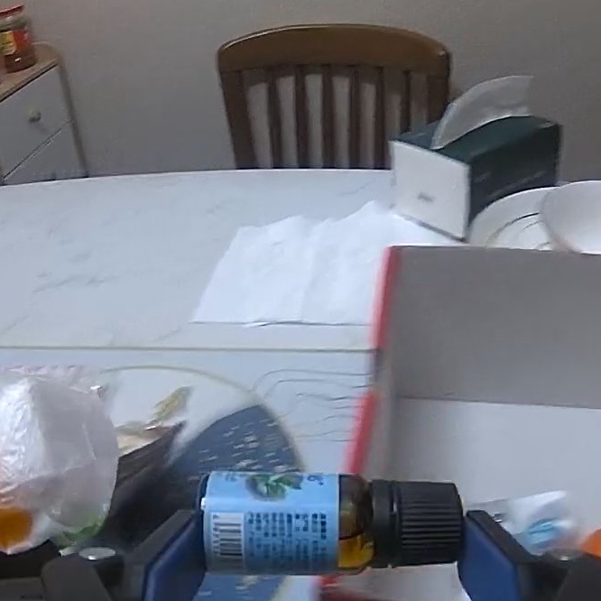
Looking at the picture, what's the actual width of the blue label? 1.1 inches
Find the distance between the tissue box at column 442, row 189 and the camera. 21.2 inches
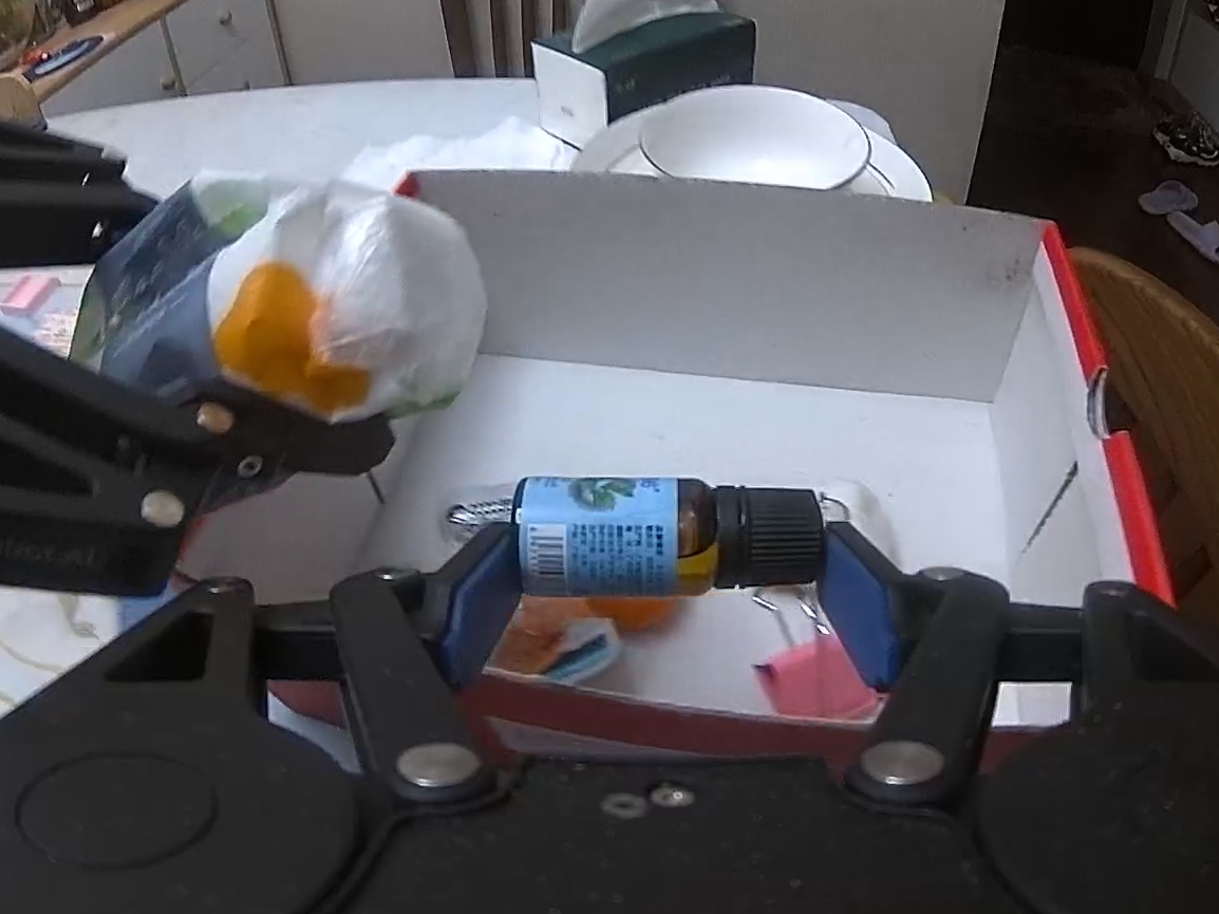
Find the distance between the blue label and the camera. 5.2 inches
